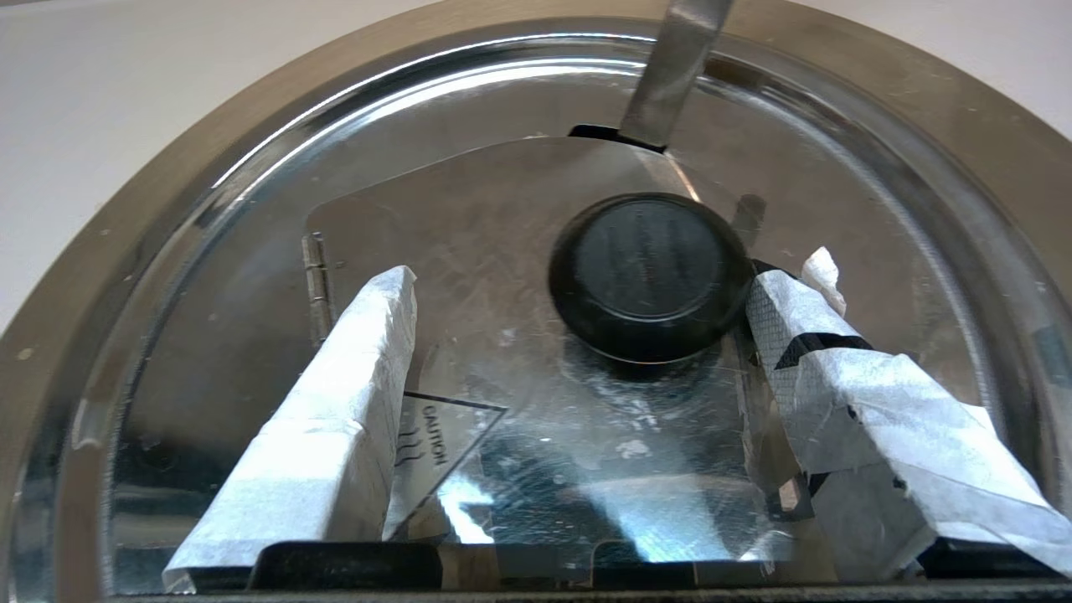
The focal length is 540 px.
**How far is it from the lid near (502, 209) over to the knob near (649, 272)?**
5.2 centimeters

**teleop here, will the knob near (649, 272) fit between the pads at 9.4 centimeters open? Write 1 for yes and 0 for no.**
1

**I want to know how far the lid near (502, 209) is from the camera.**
14.6 centimeters

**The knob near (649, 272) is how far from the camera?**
11.0 centimeters

